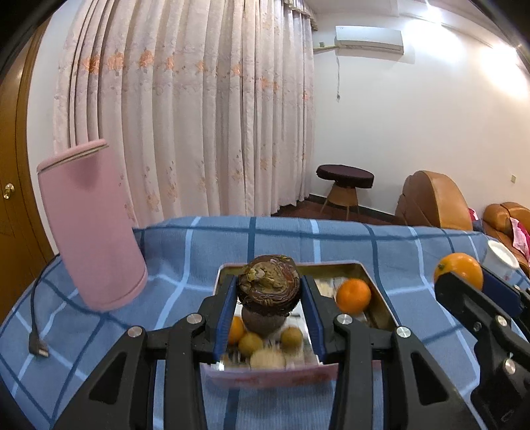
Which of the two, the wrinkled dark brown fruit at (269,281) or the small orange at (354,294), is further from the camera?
small orange
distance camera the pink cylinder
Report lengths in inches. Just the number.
7.2
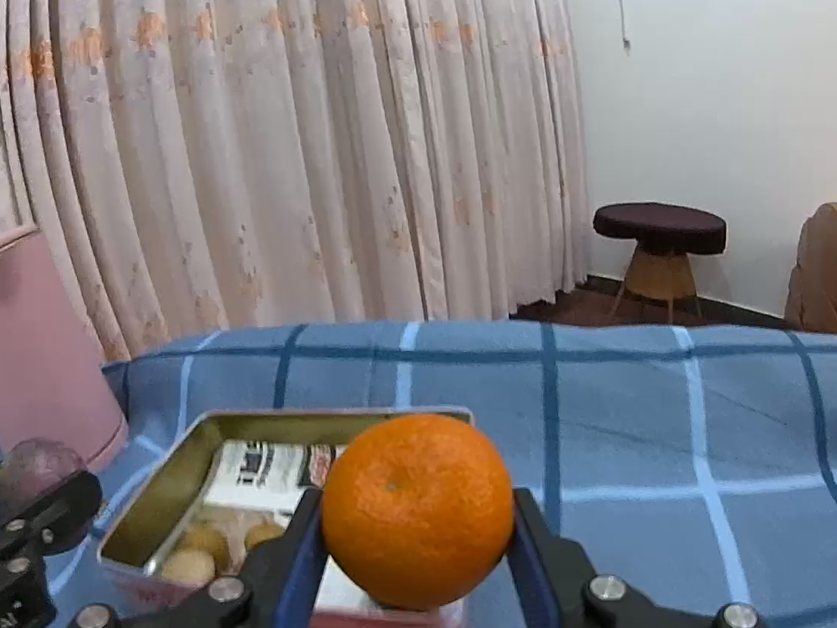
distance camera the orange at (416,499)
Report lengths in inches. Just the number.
3.7
